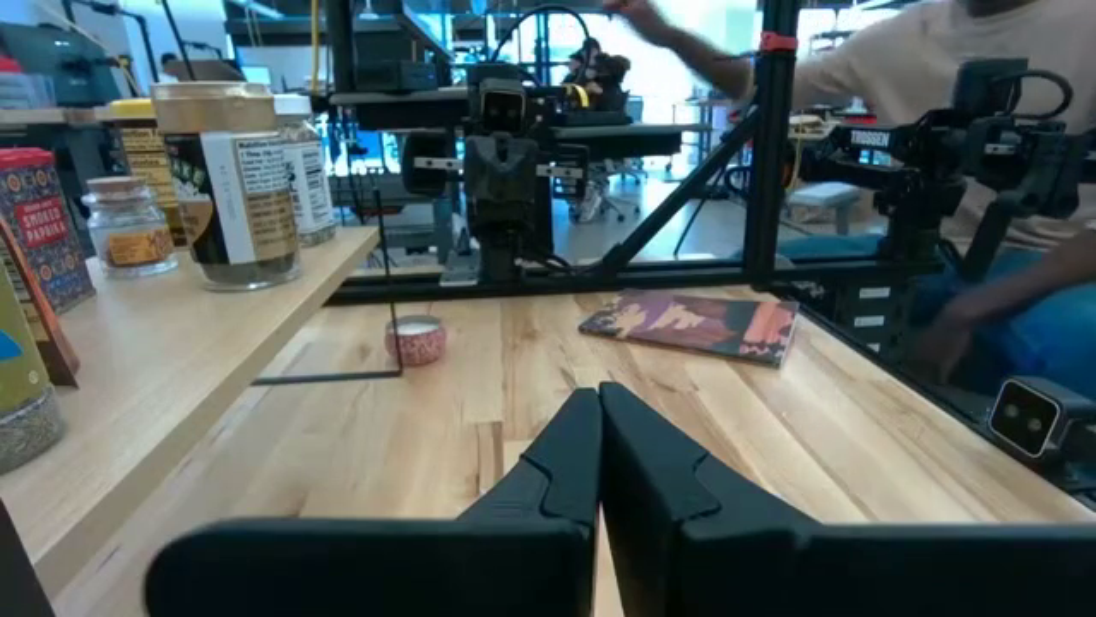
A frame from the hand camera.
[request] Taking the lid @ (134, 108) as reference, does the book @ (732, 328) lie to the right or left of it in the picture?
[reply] right
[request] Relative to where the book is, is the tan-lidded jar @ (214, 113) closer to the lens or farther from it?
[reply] closer
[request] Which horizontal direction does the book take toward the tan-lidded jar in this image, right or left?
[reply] left
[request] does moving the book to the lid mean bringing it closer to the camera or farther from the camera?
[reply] closer
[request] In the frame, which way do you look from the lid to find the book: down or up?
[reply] down
